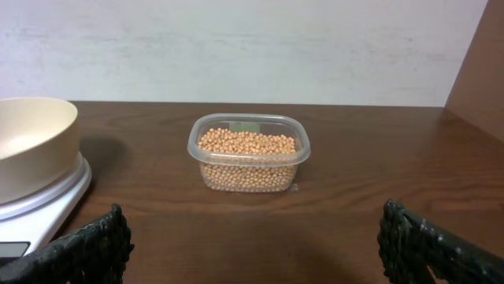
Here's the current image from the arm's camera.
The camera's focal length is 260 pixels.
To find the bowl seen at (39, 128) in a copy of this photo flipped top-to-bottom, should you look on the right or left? left
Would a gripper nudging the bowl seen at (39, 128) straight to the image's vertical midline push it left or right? right
